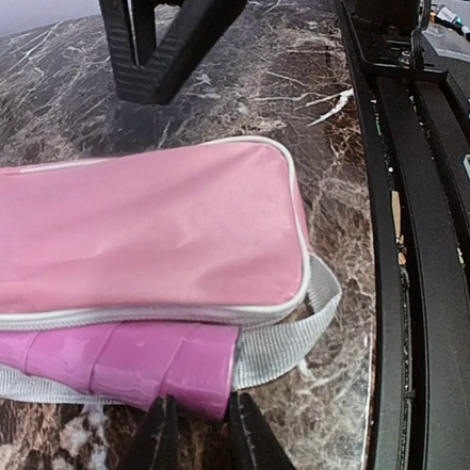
(1) How much lateral travel brings the tool tip in line with the grey strap? [cm] A rough figure will do.
Solution: right 3 cm
(2) Right or left: which way to slide the gripper toward the pink racket handle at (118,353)?
Solution: left
(3) camera to the grey strap distance pls
[cm] A rough figure will do.
Solution: 11 cm
